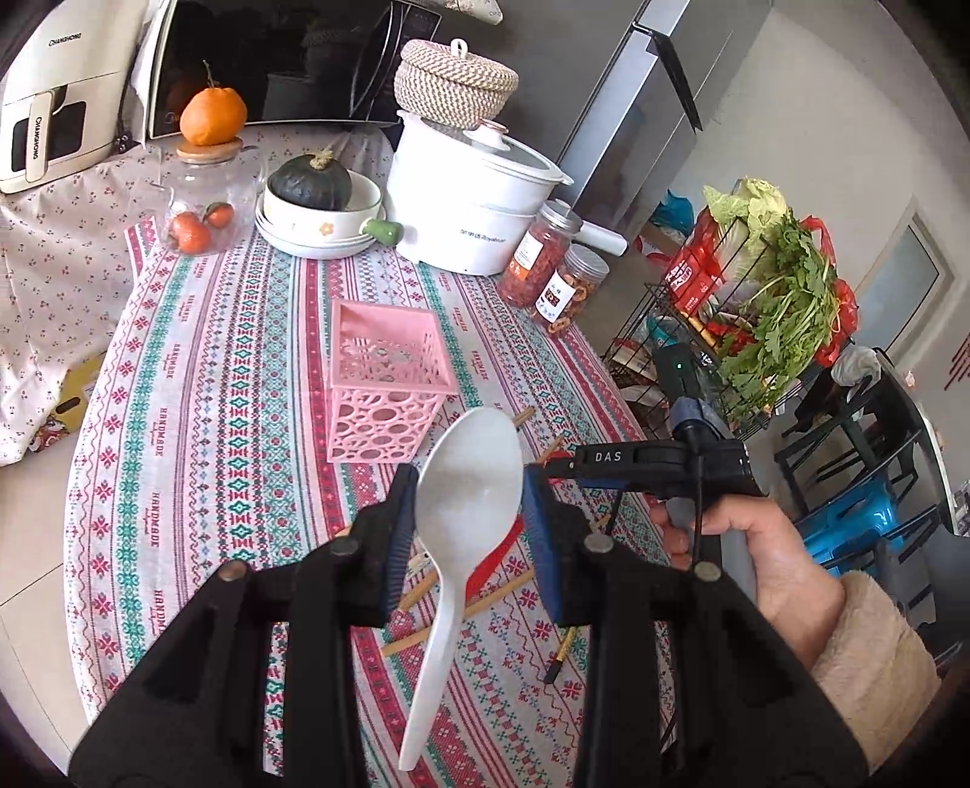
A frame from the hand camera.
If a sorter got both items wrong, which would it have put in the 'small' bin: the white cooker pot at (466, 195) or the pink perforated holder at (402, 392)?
The white cooker pot.
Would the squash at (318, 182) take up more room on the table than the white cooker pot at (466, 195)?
No.
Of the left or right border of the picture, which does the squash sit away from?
Right.
